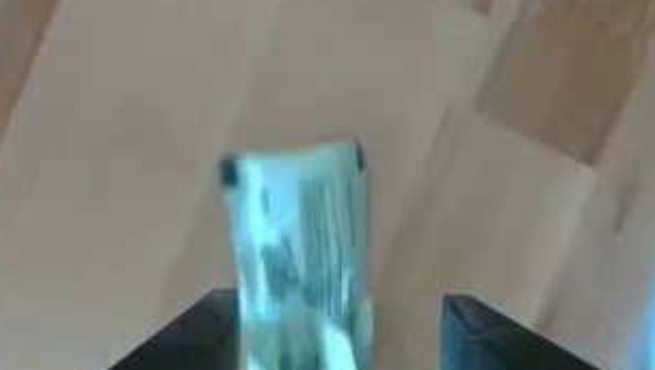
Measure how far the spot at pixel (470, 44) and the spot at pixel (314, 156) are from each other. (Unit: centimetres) It comes to 4.7 centimetres.
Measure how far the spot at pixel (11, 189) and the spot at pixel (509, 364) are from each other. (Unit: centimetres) It comes to 11.1 centimetres.
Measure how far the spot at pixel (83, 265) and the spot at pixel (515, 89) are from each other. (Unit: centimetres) It comes to 11.0 centimetres.
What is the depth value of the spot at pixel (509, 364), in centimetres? Maybe 8.5 centimetres.
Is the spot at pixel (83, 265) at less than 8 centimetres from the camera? no
